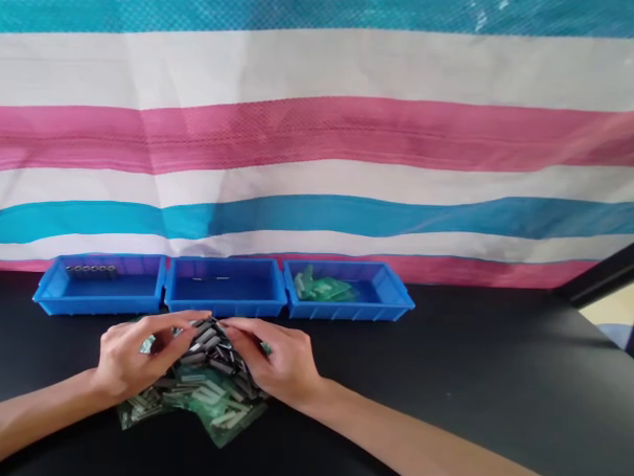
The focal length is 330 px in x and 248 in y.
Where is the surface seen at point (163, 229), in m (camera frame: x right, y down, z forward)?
(-0.174, -0.013, 0.346)

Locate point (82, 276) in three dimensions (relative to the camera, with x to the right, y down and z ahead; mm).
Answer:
(-314, 70, 376)

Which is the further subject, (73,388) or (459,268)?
(459,268)

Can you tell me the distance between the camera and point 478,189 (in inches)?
15.83

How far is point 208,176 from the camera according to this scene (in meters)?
0.296

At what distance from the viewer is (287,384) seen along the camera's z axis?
0.300 metres

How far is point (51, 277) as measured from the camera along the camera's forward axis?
1.101 feet

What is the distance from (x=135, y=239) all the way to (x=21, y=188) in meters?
0.176

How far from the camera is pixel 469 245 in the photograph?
1.690ft

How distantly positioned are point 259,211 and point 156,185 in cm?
13.2

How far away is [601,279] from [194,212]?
0.580 m

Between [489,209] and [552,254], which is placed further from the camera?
[552,254]

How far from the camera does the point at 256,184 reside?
0.332 m

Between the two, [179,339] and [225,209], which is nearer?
[179,339]

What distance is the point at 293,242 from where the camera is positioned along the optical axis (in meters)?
0.460

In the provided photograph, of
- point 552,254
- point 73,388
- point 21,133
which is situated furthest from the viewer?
point 552,254

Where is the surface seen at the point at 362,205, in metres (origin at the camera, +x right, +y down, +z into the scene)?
(0.046, -0.049, 0.399)

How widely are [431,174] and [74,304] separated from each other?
0.439m

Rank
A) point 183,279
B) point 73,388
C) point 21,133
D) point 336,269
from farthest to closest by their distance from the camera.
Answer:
point 336,269
point 183,279
point 73,388
point 21,133

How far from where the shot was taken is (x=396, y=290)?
18.45 inches

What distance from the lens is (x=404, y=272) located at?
55.8 centimetres

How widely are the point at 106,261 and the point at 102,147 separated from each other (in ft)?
0.783

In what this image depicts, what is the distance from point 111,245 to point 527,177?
488mm
